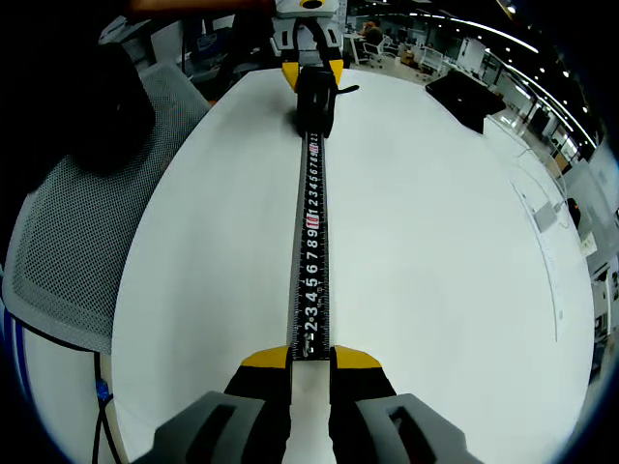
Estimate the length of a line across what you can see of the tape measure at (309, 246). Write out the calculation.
Actual size ≈ 2.3 cm
Opposite edges: (297, 246), (327, 246)
Apparent size = 327 - 297 = 30 px
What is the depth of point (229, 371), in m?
0.12
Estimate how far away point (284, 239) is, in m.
0.17
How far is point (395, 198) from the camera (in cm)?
19.0
